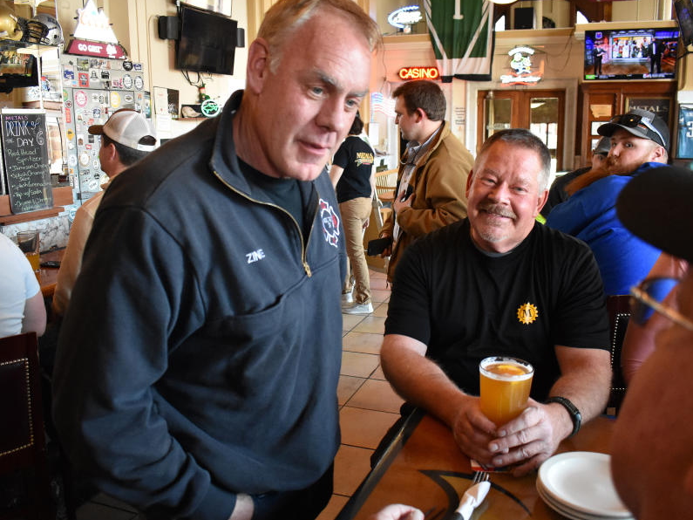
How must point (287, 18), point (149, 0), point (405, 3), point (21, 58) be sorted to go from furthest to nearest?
point (405, 3) → point (149, 0) → point (21, 58) → point (287, 18)

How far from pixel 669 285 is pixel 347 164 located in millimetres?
4756

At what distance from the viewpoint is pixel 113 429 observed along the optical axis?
1.07 metres

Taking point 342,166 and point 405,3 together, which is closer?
point 342,166

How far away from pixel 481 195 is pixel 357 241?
3.60m

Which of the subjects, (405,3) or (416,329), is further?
(405,3)

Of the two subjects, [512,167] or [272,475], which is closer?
[272,475]

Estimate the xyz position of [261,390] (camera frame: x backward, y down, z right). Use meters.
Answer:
(-1.22, 0.26, -0.17)

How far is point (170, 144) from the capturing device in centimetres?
120

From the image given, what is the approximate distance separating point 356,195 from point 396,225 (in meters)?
1.88

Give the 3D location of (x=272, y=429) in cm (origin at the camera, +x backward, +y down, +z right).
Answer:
(-128, 35, -15)

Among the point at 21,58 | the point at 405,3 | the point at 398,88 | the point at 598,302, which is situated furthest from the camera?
the point at 405,3

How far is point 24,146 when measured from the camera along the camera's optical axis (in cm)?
468

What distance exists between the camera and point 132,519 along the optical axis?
8.38 ft

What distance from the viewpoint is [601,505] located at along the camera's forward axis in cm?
109

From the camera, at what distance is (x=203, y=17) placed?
22.1ft

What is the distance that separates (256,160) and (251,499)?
710 mm

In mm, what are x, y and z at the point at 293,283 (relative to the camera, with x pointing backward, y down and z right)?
(-1274, 49, -110)

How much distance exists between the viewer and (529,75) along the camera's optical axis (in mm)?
12547

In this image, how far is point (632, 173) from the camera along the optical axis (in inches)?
121

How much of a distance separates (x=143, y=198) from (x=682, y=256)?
823mm

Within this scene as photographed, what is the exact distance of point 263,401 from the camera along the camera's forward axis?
1232 millimetres

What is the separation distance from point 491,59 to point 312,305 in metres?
11.7
